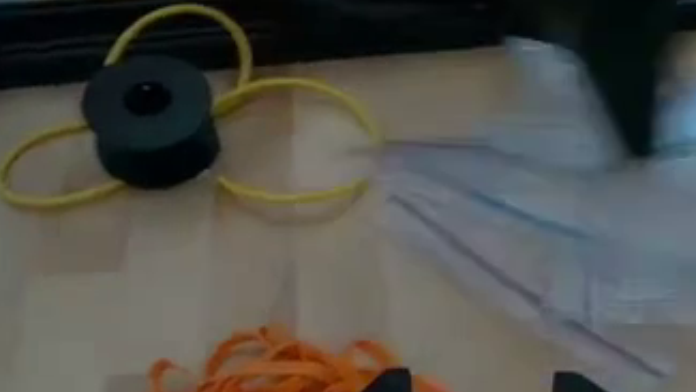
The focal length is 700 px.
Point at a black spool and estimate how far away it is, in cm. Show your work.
Position in the image: (148, 95)
Opposite edges: (132, 59), (174, 185)
Span in the image = √((174 − 132)² + (185 − 59)²) = 133 px
Real span ≈ 7.2 cm
Distance from the camera = focal length × real span ÷ span in the image = 700 × 7.2 ÷ 133 = 37.9 cm
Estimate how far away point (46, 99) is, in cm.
43.2
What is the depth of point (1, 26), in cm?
44.8
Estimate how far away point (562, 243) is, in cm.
34.2
